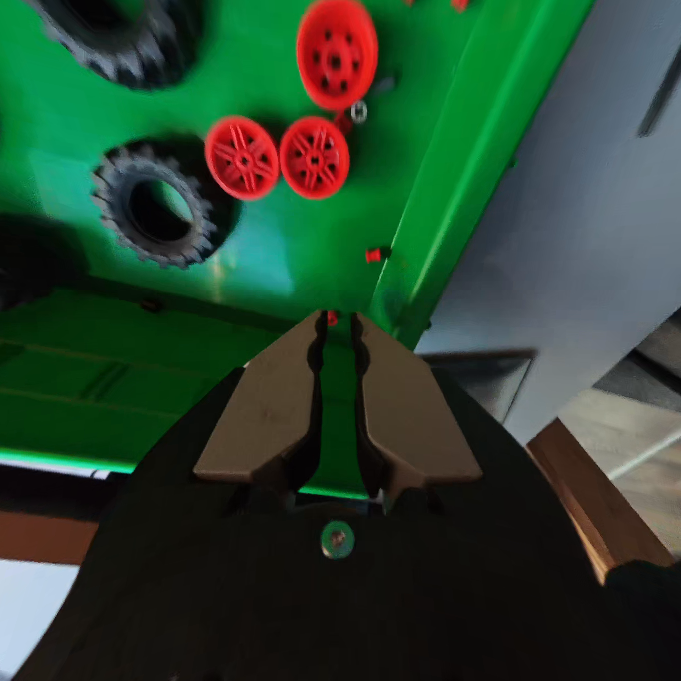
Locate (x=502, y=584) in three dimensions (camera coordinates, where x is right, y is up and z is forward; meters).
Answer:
(0.025, -0.038, 0.045)

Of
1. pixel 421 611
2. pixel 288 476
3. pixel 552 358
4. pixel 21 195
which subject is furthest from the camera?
pixel 552 358

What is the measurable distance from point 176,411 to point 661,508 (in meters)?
3.147

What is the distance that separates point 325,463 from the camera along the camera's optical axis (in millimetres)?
140

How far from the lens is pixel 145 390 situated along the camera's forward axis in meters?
0.141

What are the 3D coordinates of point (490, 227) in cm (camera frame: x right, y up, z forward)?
(8.8, 6.6, 16.7)

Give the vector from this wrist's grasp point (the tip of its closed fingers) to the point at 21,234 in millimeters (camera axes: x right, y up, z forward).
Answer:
(-176, 43, 5)

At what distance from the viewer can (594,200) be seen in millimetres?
160

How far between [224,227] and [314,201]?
0.160ft

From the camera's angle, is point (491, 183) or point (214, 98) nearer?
point (491, 183)

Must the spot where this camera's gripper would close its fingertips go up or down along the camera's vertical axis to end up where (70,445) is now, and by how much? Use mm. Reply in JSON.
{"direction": "down", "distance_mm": 57}

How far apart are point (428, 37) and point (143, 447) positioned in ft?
0.692

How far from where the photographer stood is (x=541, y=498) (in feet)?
0.197

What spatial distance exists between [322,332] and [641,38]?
188mm

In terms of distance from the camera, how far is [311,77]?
11.5 centimetres

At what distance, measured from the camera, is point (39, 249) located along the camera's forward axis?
0.516ft

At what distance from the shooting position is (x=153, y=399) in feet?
0.456

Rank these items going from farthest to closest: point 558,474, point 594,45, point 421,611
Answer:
point 558,474, point 594,45, point 421,611

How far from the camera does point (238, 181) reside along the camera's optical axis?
0.134 metres

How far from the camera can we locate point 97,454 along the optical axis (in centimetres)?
11.5

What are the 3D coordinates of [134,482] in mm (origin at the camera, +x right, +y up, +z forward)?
(-45, -31, 62)

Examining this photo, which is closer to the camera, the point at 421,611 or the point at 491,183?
the point at 421,611

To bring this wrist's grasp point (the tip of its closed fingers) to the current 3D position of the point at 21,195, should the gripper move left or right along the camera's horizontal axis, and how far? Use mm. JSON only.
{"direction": "left", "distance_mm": 165}

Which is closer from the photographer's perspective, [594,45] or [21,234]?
[594,45]

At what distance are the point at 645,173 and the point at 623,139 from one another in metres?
0.025

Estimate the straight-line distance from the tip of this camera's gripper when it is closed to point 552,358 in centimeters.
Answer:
18.2

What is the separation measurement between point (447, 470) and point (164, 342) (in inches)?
6.50
